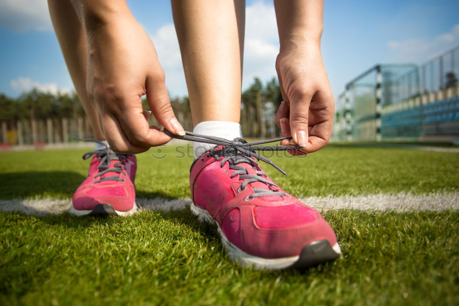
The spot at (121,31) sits 27.7 centimetres from the camera.
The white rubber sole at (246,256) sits 30.6 centimetres from the camera.
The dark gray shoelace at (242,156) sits 41.8 centimetres from the camera.
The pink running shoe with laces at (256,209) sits 33.3 centimetres from the camera.
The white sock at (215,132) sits 41.7 centimetres from the camera.
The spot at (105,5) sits 27.4 centimetres from the camera.
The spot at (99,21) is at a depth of 27.6 centimetres.
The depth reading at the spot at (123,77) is 27.4 centimetres.
